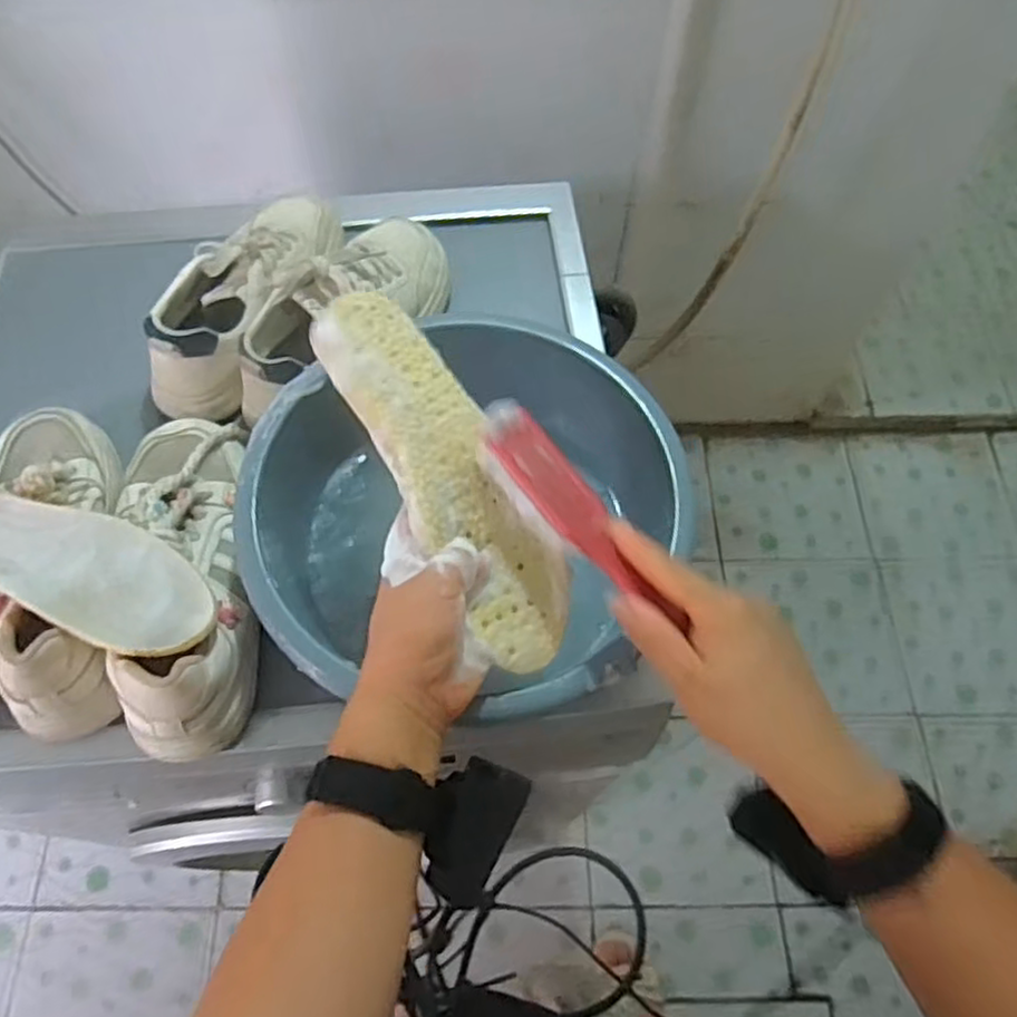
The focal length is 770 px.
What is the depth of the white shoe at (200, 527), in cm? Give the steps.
Edge pixels: (182, 419), (182, 762)
Real size parallel to the image plane ≈ 24.1 cm
Apparent size = 762 - 419 = 343 px
Depth = focal length * real size / apparent size = 770 * 24.1 / 343 = 54.1 cm
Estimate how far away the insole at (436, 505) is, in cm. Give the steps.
Edge pixels: (337, 296), (553, 659)
Real size parallel to the image plane ≈ 24.3 cm
Apparent size = sqrt((553 - 337)^2 + (659 - 296)^2) = 422 px
Depth = focal length * real size / apparent size = 770 * 24.3 / 422 = 44.3 cm
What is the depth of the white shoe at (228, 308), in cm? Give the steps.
Edge pixels: (302, 196), (165, 418)
Real size parallel to the image plane ≈ 22.3 cm
Apparent size = sqrt((302 - 165)^2 + (418 - 196)^2) = 261 px
Depth = focal length * real size / apparent size = 770 * 22.3 / 261 = 65.8 cm
